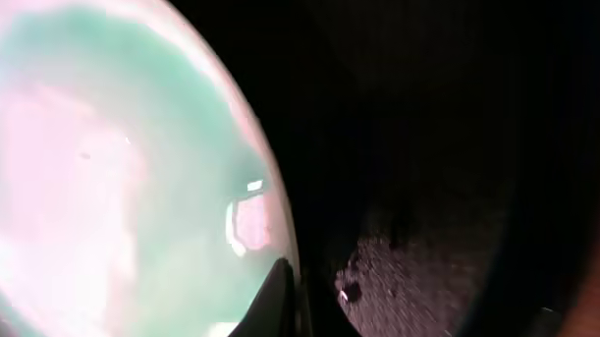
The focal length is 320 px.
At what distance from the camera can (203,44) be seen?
113mm

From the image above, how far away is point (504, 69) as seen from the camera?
104 mm

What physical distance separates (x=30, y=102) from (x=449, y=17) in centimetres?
15.7

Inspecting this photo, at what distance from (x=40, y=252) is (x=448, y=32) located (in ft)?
0.59

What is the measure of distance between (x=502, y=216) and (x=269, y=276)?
84 millimetres

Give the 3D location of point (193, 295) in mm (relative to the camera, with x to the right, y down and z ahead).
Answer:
(-41, 48, 120)

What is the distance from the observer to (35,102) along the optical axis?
0.12 meters

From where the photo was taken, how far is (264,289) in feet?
0.24

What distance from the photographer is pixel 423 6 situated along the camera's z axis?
0.348 ft

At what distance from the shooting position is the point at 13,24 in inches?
4.33

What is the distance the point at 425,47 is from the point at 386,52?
0.50 inches

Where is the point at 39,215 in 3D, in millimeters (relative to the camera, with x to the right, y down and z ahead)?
(-107, 19, 127)

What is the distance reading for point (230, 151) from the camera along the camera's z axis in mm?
116

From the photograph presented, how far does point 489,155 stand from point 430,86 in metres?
0.03

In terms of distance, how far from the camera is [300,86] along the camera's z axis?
0.12 m

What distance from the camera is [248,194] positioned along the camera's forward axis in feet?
0.38

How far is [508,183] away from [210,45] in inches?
4.57

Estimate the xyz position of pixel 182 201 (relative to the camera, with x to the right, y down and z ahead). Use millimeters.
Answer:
(-45, 13, 120)
